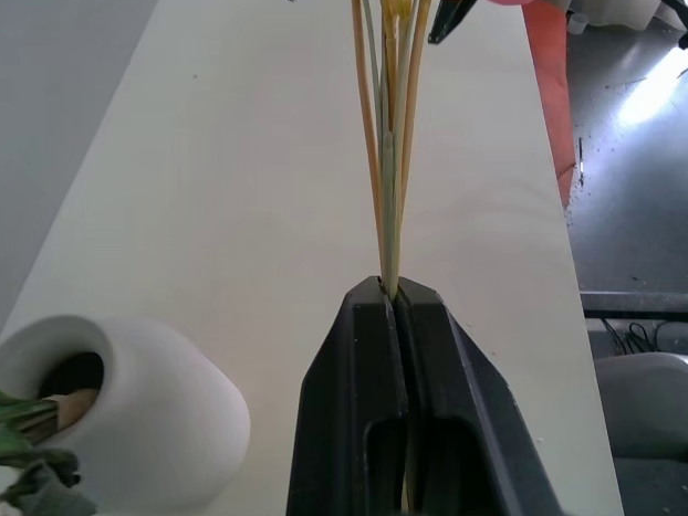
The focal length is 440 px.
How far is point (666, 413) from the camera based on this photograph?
365mm

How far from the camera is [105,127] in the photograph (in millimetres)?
394

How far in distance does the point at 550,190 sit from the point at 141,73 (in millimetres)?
400

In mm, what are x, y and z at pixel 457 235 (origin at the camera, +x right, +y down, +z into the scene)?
(84, -16, 322)

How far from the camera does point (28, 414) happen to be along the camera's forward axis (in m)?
0.127

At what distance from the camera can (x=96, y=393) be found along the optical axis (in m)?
0.149

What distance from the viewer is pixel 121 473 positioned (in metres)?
0.153

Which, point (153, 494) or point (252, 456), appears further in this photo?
point (252, 456)

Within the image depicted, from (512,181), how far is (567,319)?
11.9 cm

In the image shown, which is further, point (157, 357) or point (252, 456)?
point (252, 456)

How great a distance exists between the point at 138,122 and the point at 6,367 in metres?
0.312

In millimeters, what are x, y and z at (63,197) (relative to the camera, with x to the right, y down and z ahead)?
(-233, -51, 355)

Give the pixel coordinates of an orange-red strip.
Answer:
[549, 94]

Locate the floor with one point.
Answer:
[640,171]

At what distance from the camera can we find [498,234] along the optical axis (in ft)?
1.051

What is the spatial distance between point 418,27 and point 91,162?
14.65 inches

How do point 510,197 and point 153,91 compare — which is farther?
point 153,91

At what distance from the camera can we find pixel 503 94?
395 mm

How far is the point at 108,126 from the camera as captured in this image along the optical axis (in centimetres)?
39.4
